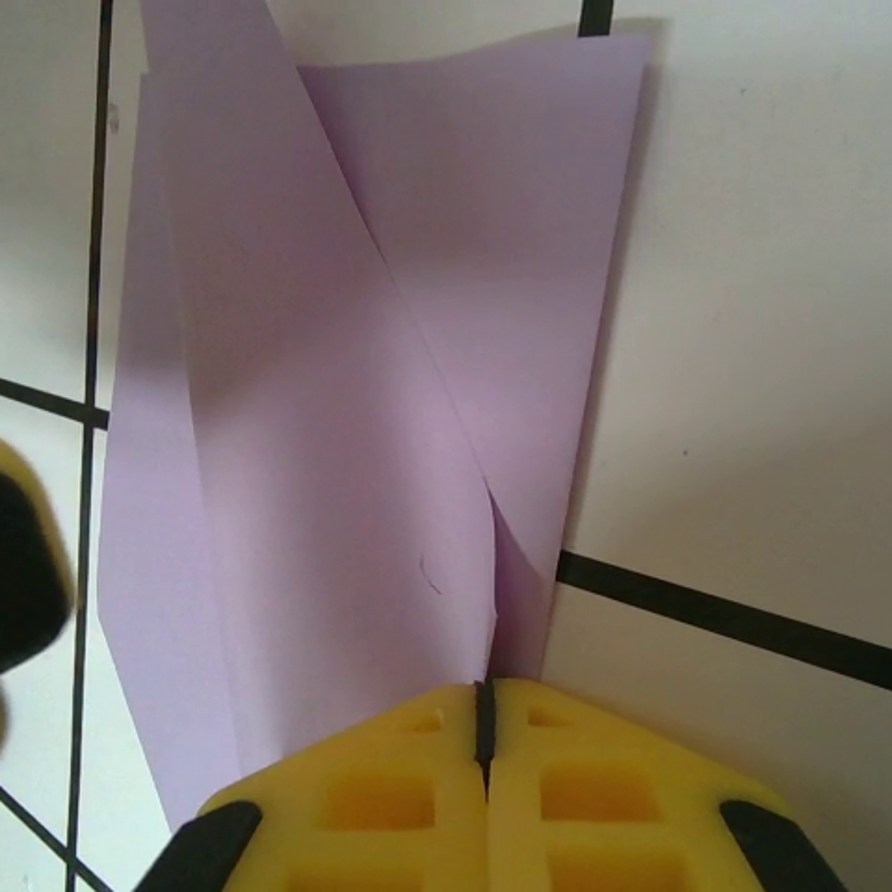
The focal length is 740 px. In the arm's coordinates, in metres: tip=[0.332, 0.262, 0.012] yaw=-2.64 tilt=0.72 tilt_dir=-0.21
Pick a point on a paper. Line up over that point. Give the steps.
Paper: pixel (391, 344)
Going straight down, the gripper lands at: (498, 718)
Gap right in the picture ≈ -0.013 m
Gap up in the picture ≈ 0.048 m
Picture right, in the arm's axes = (cos(yaw), sin(yaw)) = (cos(-2.64), sin(-2.64)) = (-0.877, -0.481)
Picture up, in the arm's axes = (-sin(yaw), cos(yaw)) = (0.481, -0.877)
Move = gap right × picture right + gap up × picture up = -0.013 × (-0.877, -0.481) + 0.048 × (0.481, -0.877) = (0.034, -0.036) m
New position = tip + move = (0.332, 0.262) + (0.034, -0.036) = (0.366, 0.226) m
Length of the move = √(0.034² + (-0.036)²) = 0.050 m
Lined up before the move (within 0.02 m)? 0.050 ≥ 0.02, so no
